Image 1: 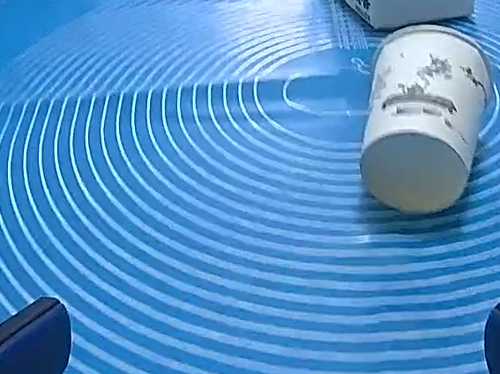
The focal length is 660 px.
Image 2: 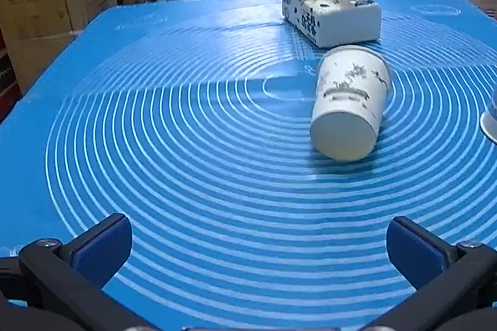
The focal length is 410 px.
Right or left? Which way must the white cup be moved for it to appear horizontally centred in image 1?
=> left
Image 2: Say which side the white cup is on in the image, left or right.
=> right
